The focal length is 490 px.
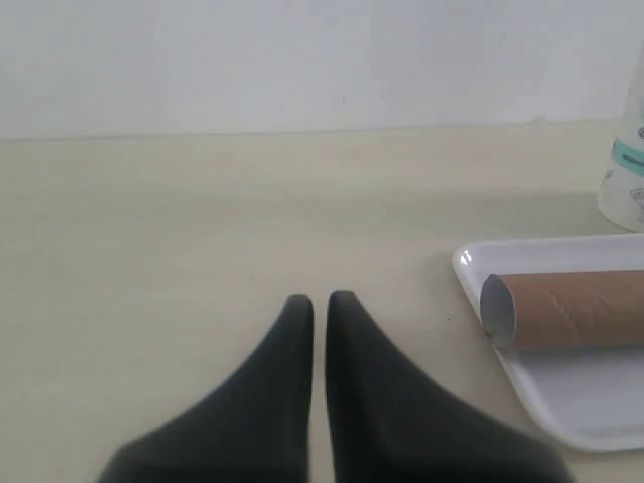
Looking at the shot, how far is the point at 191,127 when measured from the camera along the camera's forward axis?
64.7 cm

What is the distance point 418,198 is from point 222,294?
0.23 m

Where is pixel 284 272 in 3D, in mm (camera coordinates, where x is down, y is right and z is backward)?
(44, -30, -413)

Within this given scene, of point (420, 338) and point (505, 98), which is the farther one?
point (505, 98)

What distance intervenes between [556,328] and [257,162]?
0.38 meters

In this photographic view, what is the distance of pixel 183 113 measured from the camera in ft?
2.08

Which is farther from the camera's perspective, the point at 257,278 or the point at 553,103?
the point at 553,103

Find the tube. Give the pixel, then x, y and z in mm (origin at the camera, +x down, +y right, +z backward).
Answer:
(574,307), at (53, 153, -301)

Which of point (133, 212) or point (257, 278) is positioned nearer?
point (257, 278)

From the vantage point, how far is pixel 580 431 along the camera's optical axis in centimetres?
28.8

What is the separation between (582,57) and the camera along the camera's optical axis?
2.061 ft

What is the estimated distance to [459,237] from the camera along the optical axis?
45.1cm

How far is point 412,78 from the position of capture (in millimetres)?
628

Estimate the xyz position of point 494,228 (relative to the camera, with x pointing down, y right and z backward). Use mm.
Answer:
(9, 163, -463)

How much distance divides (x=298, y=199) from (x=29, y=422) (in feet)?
0.98

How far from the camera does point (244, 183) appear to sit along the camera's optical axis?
544 millimetres

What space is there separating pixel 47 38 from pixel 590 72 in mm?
662

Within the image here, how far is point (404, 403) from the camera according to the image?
7.0cm
